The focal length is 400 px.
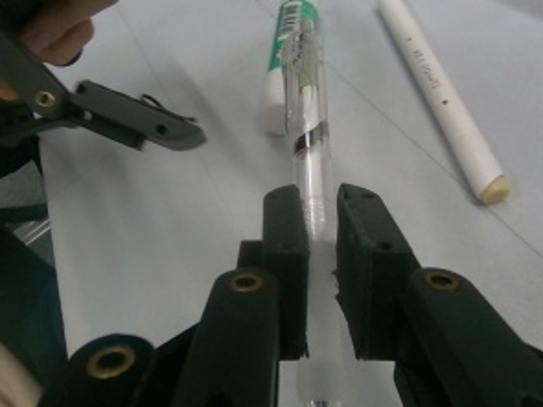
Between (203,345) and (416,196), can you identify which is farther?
(416,196)

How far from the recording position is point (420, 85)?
0.190m

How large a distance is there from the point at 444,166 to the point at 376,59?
0.259ft

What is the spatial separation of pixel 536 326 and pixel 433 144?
8.4 centimetres

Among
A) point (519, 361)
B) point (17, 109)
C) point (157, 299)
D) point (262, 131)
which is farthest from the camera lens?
point (262, 131)

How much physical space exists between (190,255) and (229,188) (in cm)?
4.0

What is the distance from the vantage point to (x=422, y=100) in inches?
7.58

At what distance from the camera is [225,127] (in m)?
0.238

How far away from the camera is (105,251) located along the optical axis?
230 mm

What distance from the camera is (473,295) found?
0.066 m

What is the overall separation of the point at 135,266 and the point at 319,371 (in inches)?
5.96

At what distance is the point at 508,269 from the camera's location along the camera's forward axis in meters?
0.144

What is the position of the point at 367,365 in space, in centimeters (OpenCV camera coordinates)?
(3.5, 6.0, 14.7)

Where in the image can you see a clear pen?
[304,115]

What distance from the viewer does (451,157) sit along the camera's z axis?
6.79 inches

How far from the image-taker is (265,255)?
7.4 centimetres

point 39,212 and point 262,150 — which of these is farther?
point 39,212

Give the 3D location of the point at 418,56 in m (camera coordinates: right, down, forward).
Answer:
(0.072, -0.072, 0.192)
